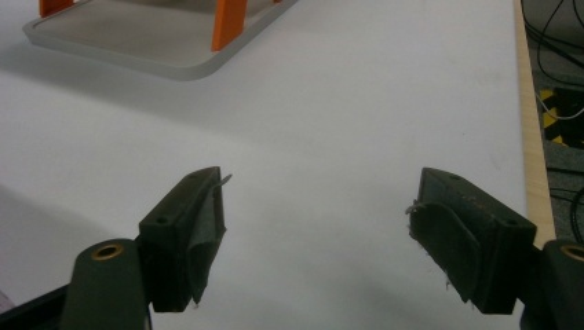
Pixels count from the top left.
Of the wooden strip at column 532, row 180 and point column 514, row 245, which has the smaller depth? Tell me briefly.
Answer:
Point column 514, row 245 is closest.
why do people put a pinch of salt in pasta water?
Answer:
It seasons the pasta from the inside as it cooks.
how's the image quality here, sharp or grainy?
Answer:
It's a bit soft and grainy, but the main shapes are still clear.
Which object has the greater depth, point column 358, row 18 or point column 499, row 94? Tell me briefly.
Answer:
The more distant is point column 358, row 18.
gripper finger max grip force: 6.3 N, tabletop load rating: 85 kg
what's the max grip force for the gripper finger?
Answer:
6.3 N
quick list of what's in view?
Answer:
Two dark gripper fingers, a white tabletop with a wood-coloured edge, a grey tray-like base with orange uprights, and some cables off to the right.
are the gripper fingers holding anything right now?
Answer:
No, the gap between the fingers is empty.
